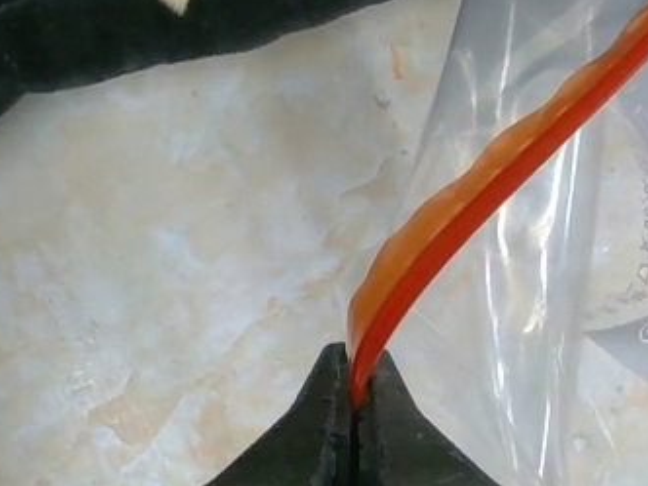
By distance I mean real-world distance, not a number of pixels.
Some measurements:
pixel [617, 131]–pixel [20, 227] distance: 26.9 centimeters
measured depth of pixel [350, 276]: 34.0 centimeters
pixel [617, 131] camera distance: 33.1 centimeters
farther of pixel [502, 213] and pixel [377, 440]: pixel [502, 213]
3D dist pixel [377, 440] to pixel [79, 274]: 27.4 centimeters
